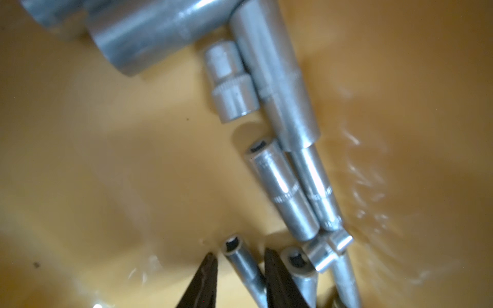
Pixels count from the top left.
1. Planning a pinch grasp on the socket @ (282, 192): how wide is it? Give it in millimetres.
15 millimetres
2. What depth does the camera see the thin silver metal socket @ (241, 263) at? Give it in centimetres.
About 8.5 centimetres from the camera.
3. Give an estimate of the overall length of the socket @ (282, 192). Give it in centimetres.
5.0 centimetres, roughly.
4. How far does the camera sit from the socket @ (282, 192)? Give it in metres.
Around 0.077 metres.
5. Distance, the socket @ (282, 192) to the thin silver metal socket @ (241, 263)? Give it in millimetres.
~40 millimetres
